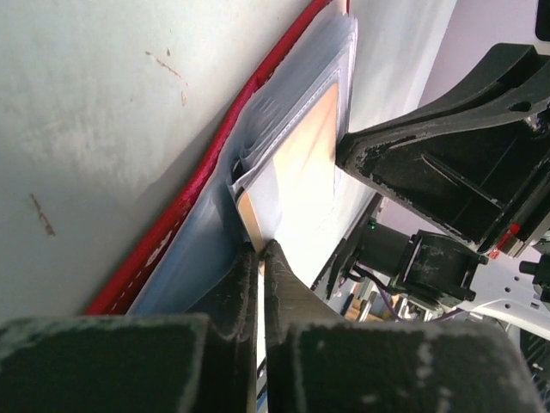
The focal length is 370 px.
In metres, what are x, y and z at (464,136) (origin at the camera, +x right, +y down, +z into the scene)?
(0.084, -0.031, 0.165)

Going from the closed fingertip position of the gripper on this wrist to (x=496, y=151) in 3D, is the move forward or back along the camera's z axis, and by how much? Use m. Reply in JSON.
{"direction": "forward", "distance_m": 0.025}

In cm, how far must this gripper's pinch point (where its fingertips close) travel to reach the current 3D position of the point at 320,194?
5.1

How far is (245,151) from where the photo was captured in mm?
117

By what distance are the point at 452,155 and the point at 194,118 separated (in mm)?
123

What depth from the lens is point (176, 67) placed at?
0.081m

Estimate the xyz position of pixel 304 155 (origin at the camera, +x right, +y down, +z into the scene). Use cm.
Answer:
(1.1, -2.0, 14.5)

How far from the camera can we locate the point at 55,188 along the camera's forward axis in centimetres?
6.5

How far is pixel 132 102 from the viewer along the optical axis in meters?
0.073

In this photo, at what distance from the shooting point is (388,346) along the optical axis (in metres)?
0.032

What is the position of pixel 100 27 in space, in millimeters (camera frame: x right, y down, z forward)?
(-29, -30, 61)

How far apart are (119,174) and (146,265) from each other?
1.14 inches

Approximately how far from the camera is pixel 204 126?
9.9 cm

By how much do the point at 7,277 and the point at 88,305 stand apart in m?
0.025

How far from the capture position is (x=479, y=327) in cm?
3.4

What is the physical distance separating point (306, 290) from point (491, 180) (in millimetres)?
130

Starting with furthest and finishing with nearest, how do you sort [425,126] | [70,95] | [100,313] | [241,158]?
[425,126], [241,158], [100,313], [70,95]

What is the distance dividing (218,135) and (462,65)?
655 millimetres

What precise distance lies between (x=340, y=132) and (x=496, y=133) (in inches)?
2.80

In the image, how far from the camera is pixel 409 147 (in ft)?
0.513

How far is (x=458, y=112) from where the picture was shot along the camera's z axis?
0.587ft

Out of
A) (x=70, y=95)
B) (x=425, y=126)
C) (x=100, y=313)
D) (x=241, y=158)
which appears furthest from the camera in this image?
(x=425, y=126)

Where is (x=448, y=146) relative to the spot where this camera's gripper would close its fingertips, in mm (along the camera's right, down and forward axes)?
(82, -45, 15)

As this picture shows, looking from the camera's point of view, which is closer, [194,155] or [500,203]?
[194,155]

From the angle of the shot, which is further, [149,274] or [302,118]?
[302,118]

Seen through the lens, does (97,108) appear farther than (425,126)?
No

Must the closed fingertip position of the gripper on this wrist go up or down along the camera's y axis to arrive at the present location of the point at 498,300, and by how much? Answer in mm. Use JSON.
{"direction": "down", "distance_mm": 88}
